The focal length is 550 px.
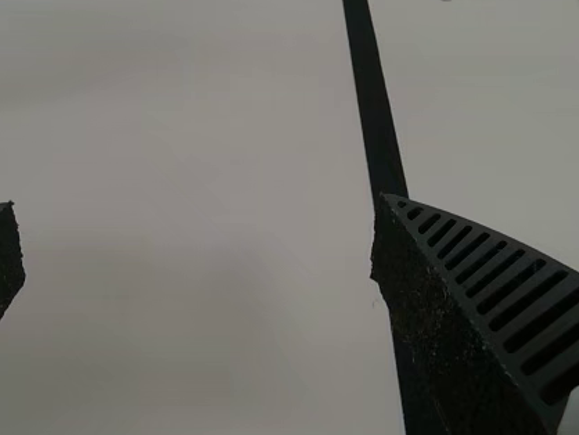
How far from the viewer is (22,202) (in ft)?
1.153

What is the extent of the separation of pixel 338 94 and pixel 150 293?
22.9 centimetres

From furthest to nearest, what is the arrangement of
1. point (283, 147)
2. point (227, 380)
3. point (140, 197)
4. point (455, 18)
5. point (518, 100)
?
point (455, 18), point (518, 100), point (283, 147), point (140, 197), point (227, 380)

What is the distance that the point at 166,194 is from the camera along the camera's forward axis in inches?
14.45

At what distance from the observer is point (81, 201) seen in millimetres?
357

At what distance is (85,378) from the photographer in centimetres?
28.3

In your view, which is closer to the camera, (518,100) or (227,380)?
(227,380)

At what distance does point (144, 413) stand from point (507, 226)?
260mm

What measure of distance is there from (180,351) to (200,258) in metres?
0.063

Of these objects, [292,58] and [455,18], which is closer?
[292,58]

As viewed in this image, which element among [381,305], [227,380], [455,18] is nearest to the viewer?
[227,380]

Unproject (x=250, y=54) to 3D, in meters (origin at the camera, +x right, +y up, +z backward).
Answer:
(-0.035, 0.141, -0.473)

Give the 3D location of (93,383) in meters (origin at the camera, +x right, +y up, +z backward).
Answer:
(-0.105, -0.089, -0.281)

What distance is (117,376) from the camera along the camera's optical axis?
28.6 centimetres

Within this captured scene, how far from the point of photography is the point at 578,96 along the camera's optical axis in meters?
0.471

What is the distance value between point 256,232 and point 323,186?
0.062 meters

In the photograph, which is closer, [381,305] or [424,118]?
[381,305]

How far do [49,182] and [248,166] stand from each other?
0.141 metres

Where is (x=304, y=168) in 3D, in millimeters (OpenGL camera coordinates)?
(10, 35, -393)

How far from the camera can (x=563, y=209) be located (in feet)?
1.281

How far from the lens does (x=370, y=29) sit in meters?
0.508

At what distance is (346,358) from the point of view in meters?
0.306

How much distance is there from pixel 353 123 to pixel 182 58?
16.0 centimetres
